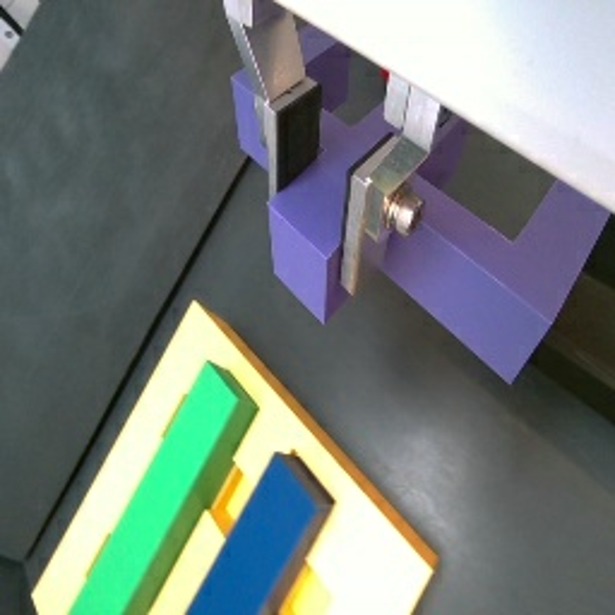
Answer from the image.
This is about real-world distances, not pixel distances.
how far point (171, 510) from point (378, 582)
The distance is about 13.5 centimeters.
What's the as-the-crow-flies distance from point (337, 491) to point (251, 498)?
Roughly 5.4 centimeters in a straight line.
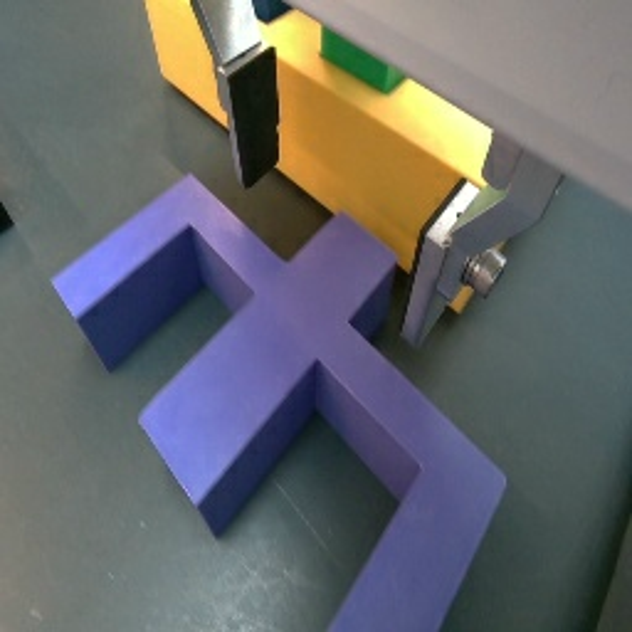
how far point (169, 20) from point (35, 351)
The distance is about 16.0 centimeters.
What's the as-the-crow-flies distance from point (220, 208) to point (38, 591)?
Roughly 12.2 centimeters in a straight line.
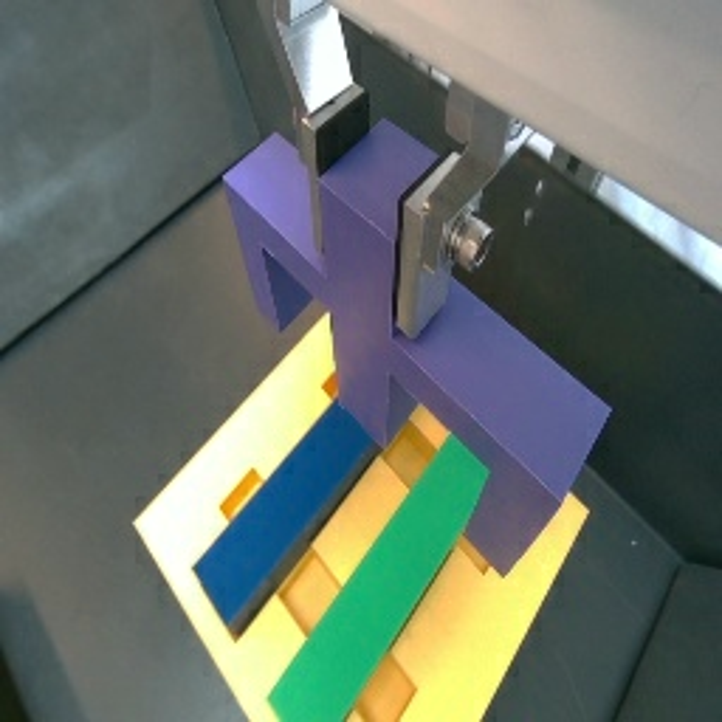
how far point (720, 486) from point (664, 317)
The distance is about 10.2 centimeters.
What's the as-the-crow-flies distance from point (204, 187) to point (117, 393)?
Roughly 20.9 centimeters in a straight line.
